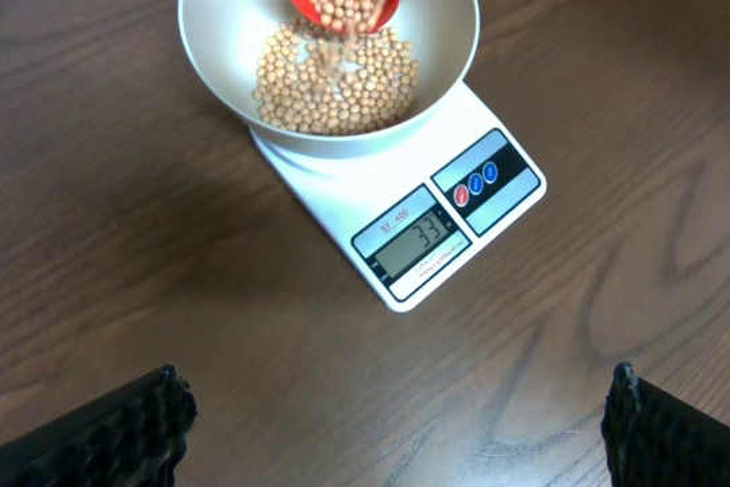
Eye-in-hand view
What would it take, sideways and vertically, for the arm to point at the bowl located at 229,27? Tell me briefly.
=> Jog 10.7 cm left and 7.4 cm up.
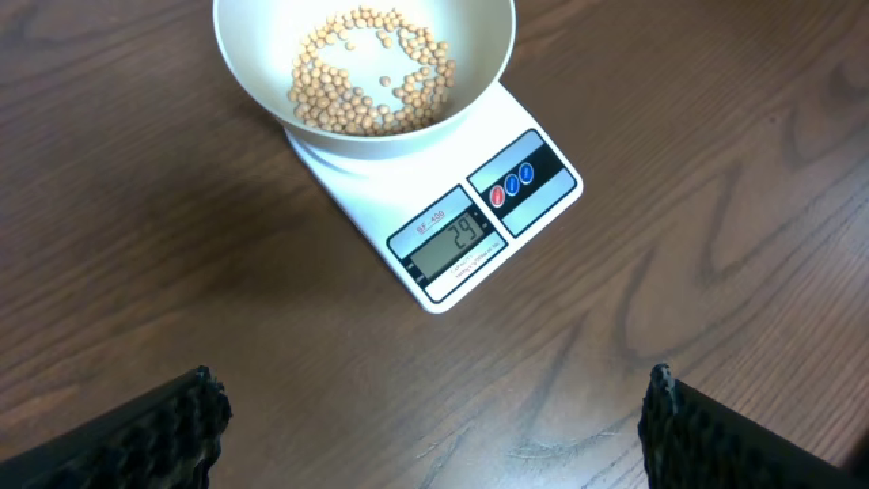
What would it take, sideways and vertically, for the arm to point at the white bowl located at 261,26? Tell me briefly.
=> Jog 10.9 cm left and 7.5 cm up.
